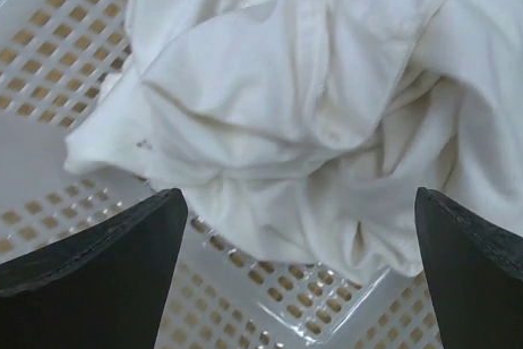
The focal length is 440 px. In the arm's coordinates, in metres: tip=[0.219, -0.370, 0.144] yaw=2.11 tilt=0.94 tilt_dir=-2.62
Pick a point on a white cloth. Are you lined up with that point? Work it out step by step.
White cloth: at (299, 103)
Spot straight below the gripper: (301, 187)
Error right in the image ≈ -0.001 m
Error up in the image ≈ 0.038 m
Image right, in the arm's axes = (cos(yaw), sin(yaw)) = (cos(2.11), sin(2.11)) = (-0.513, 0.858)
Image up, in the arm's axes = (-sin(yaw), cos(yaw)) = (-0.858, -0.513)
Move = error right · image right + error up · image up = -0.001 · (-0.513, 0.858) + 0.038 · (-0.858, -0.513) = (-0.032, -0.020) m
Goal = tip + move = (0.219, -0.370) + (-0.032, -0.020) = (0.187, -0.390) m
Distance to move = √((-0.032)² + (-0.020)²) = 0.038 m
Lined up (within 0.02 m)? 0.038 ≥ 0.02, so no
